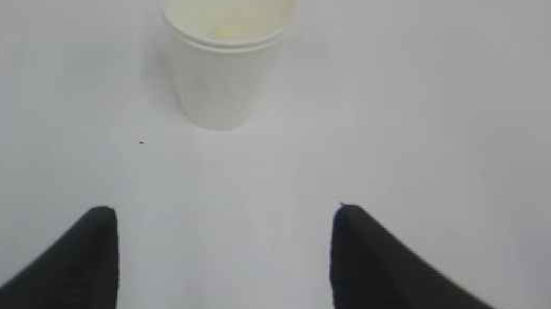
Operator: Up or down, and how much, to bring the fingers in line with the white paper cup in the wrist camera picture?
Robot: 1.6 cm up
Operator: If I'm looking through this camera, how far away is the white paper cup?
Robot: Roughly 32.0 cm
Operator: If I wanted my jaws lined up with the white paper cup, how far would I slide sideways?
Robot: 0.4 cm to the right
